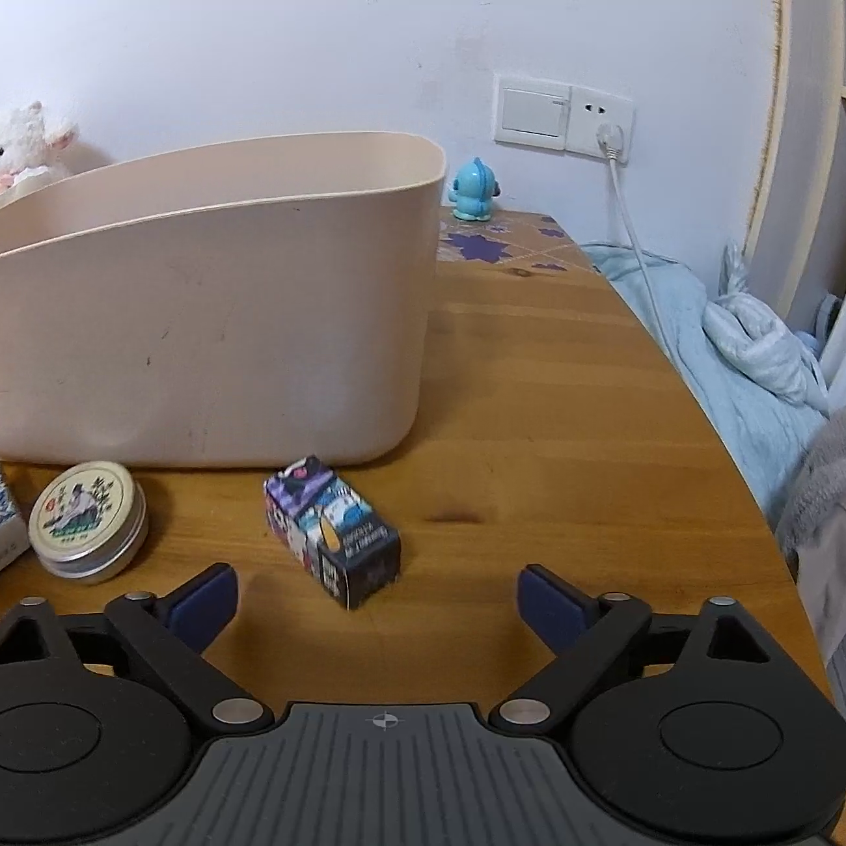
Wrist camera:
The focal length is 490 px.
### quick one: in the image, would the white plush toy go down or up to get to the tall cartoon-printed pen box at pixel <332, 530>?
down

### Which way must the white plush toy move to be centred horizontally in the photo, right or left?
right

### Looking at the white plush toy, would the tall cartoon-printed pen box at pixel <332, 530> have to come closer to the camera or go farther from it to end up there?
farther

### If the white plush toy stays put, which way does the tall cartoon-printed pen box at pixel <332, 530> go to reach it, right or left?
left

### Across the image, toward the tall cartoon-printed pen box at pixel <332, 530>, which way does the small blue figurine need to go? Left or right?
left

